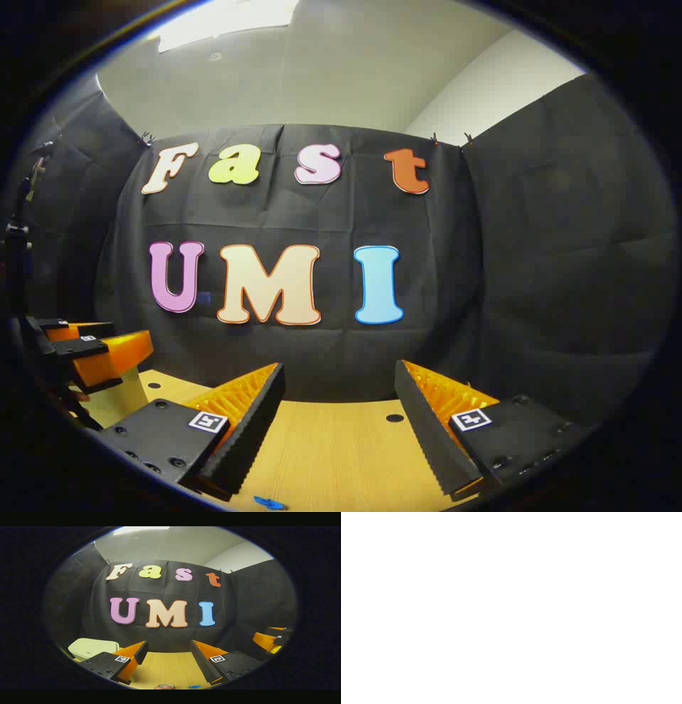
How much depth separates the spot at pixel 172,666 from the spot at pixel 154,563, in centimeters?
My estimate is 34.4 centimetres.
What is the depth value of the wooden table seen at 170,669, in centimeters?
Its depth is about 43.4 centimetres.
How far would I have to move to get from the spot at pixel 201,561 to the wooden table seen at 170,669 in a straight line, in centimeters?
roughly 284.5 centimetres
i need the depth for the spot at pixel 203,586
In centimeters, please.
Depth: 68.3 centimetres.
